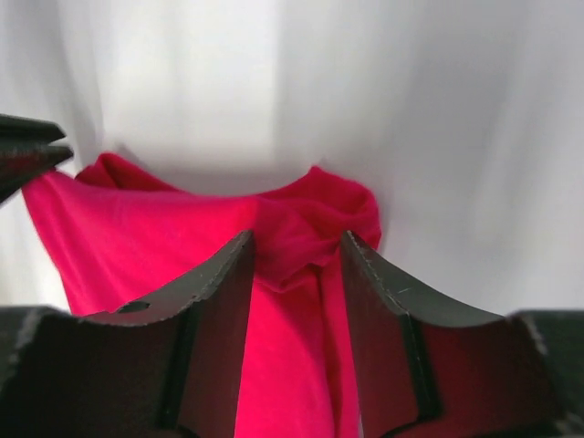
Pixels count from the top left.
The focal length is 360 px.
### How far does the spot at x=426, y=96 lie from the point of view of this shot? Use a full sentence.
The distance from the camera to the spot at x=426, y=96 is 14.4 centimetres.

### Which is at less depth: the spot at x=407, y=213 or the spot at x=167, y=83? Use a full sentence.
From the camera's viewpoint, the closer of the spot at x=407, y=213 and the spot at x=167, y=83 is the spot at x=407, y=213.

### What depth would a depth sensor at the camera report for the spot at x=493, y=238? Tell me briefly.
The spot at x=493, y=238 is at a depth of 14.3 centimetres.

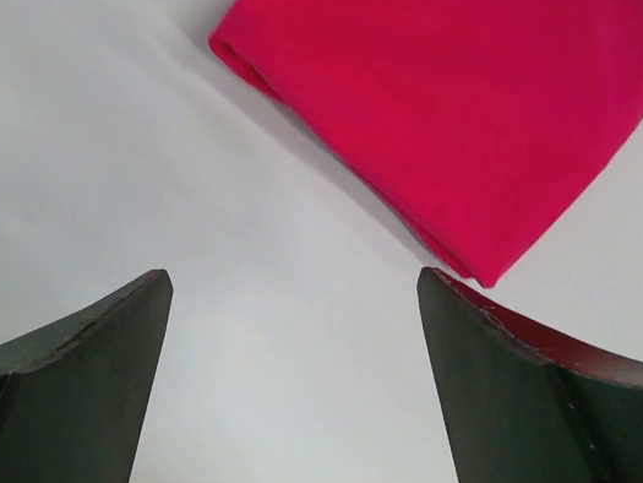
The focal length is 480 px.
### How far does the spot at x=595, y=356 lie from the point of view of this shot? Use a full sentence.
The distance from the camera to the spot at x=595, y=356 is 8.4 centimetres.

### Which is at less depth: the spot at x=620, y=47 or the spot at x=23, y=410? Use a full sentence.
From the camera's viewpoint, the closer of the spot at x=620, y=47 and the spot at x=23, y=410 is the spot at x=23, y=410.

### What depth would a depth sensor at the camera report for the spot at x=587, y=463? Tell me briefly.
The spot at x=587, y=463 is at a depth of 6.7 centimetres.

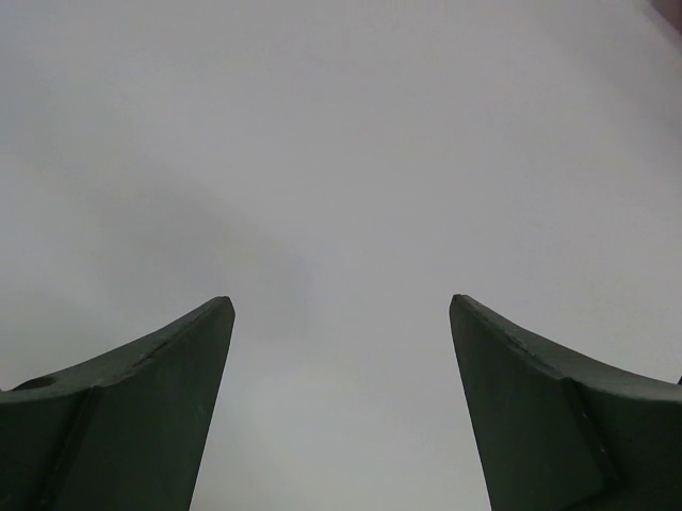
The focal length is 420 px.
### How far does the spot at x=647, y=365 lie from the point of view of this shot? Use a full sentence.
The distance from the camera to the spot at x=647, y=365 is 40.2 centimetres.

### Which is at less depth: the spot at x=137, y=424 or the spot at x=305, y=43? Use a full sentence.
From the camera's viewpoint, the closer of the spot at x=137, y=424 and the spot at x=305, y=43 is the spot at x=137, y=424.

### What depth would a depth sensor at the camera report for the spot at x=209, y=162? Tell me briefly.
The spot at x=209, y=162 is at a depth of 34.0 centimetres.

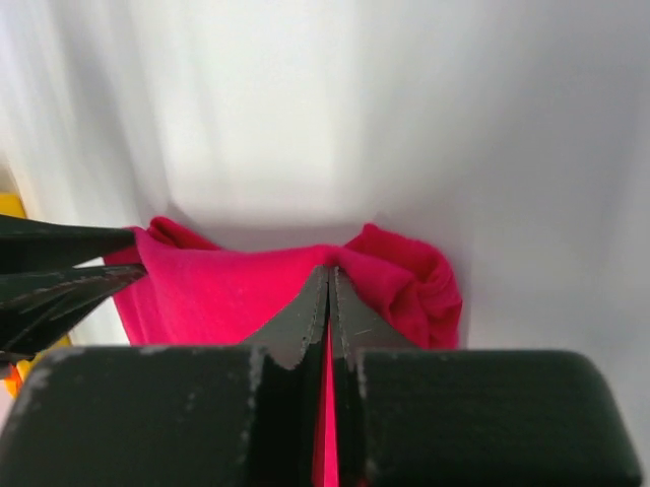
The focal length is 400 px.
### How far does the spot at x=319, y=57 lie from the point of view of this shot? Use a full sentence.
The distance from the camera to the spot at x=319, y=57 is 15.3 centimetres.

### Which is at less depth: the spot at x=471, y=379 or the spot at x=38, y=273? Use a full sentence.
From the camera's viewpoint, the closer of the spot at x=471, y=379 and the spot at x=38, y=273 is the spot at x=471, y=379.

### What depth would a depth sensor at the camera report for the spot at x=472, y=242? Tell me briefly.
The spot at x=472, y=242 is at a depth of 13.3 centimetres.

